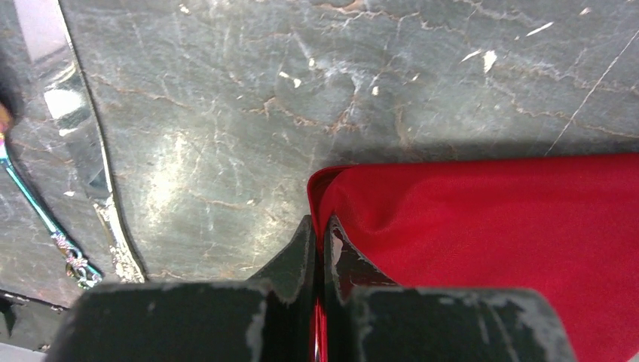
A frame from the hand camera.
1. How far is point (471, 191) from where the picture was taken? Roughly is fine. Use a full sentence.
Seen from the camera, point (471, 191) lies at a depth of 15 centimetres.
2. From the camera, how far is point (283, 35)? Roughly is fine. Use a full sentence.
Point (283, 35) appears at a camera distance of 12 centimetres.
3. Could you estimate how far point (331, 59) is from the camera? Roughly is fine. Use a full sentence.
From where the picture was taken, point (331, 59) is about 12 centimetres away.
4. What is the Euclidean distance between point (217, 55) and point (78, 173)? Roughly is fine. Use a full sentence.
The straight-line distance between point (217, 55) and point (78, 173) is 11 centimetres.
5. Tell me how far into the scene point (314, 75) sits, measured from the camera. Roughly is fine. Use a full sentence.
From where the picture was taken, point (314, 75) is about 13 centimetres away.
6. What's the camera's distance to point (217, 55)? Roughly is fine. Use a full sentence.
The estimated depth of point (217, 55) from the camera is 13 centimetres.
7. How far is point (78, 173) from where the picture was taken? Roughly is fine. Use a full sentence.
Measured from the camera, point (78, 173) is 17 centimetres away.
